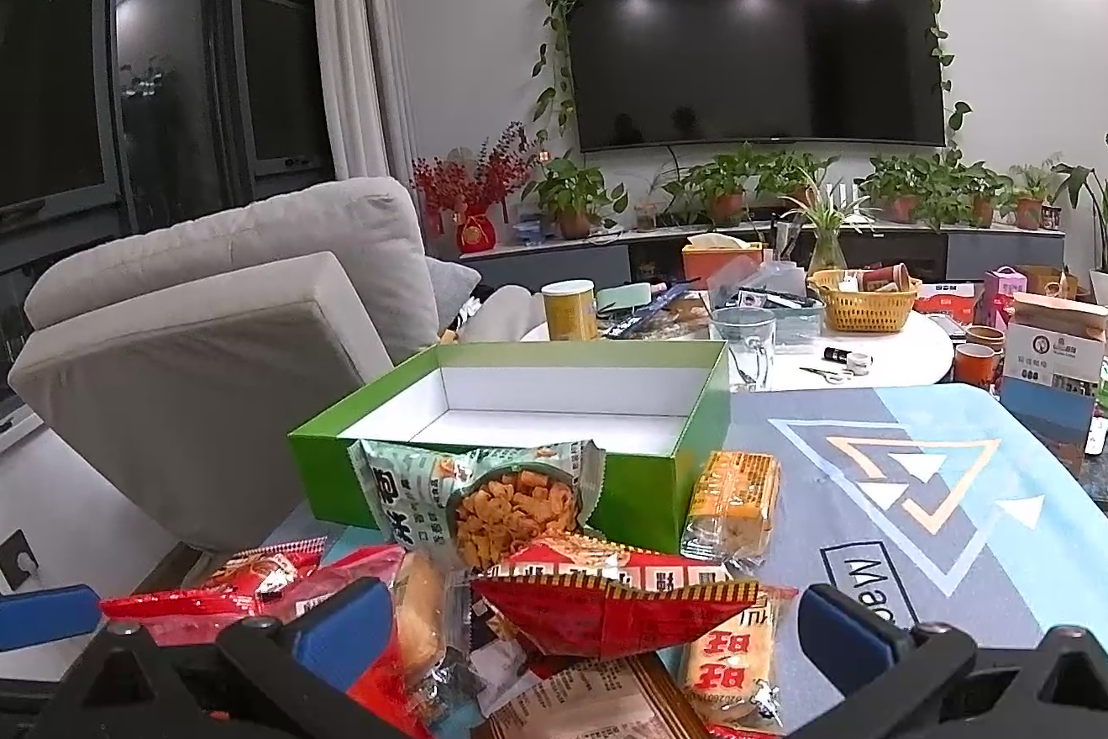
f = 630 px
Operator: How long is the big red chip bag at (580, 596) please?
Robot: 8.3 cm
Operator: Give me the range from the camera to the green box at (651, 403).
Robot: 50.0 cm
